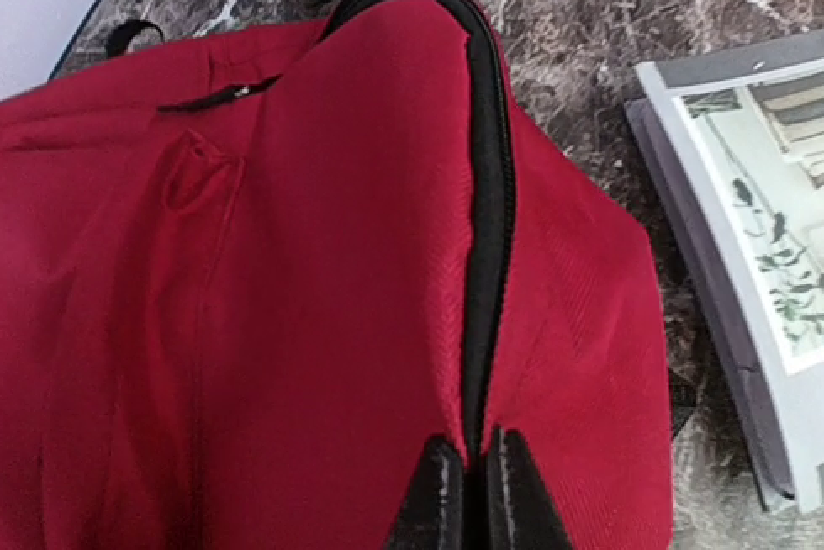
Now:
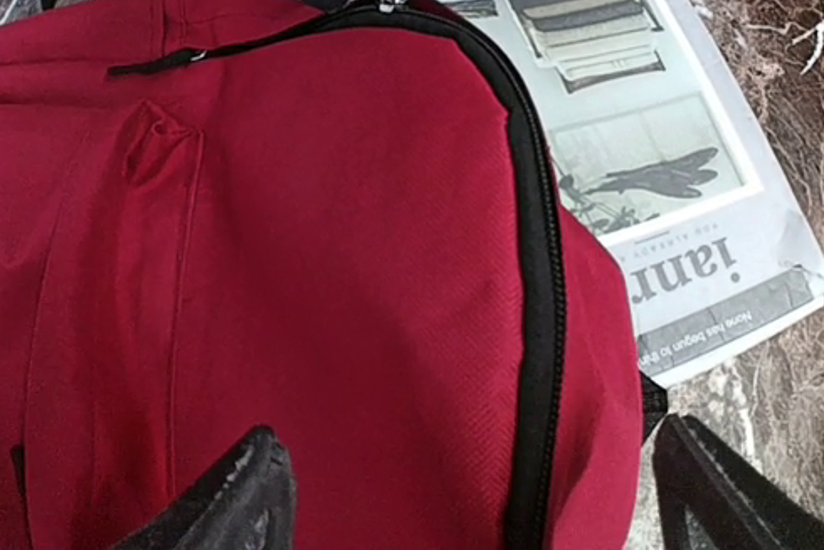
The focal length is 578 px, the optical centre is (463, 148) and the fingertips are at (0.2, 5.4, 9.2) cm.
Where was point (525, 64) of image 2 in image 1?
[769, 157]
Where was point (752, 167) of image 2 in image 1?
out of view
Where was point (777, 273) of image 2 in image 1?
out of view
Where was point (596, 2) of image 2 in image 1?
out of view
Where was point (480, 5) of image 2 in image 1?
[724, 97]
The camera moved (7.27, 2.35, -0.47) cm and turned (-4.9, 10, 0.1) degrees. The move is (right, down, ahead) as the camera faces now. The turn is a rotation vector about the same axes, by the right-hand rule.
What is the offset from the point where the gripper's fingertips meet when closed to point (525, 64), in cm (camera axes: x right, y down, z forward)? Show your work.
In image 1: (769, 157)
Lens distortion: too large to triangulate
Depth ≈ 27.4 cm
Right of the camera = (x − centre x) × depth ÷ focal length = (525 − 463) × 27.4 ÷ 578 = 2.9 cm
Down from the camera = (y − centre y) × depth ÷ focal length = (64 − 148) × 27.4 ÷ 578 = -4.0 cm
Offset = (right, down, depth) − fingertips = (2.9, -4.0, 27.4) − (0.2, 5.4, 9.2) = (2.7, -9.4, 18.2) cm
Between the fingers? no
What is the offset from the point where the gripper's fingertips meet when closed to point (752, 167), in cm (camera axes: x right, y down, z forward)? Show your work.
In image 1: out of view, so can't triangulate
Depth ≈ 25.4 cm
Right of the camera ≈ 13.9 cm
Down from the camera ≈ 0.9 cm
Offset = (right, down, depth) − fingertips = (13.9, 0.9, 25.4) − (0.2, 5.4, 9.2) = (13.7, -4.5, 16.2) cm
Between the fingers? no
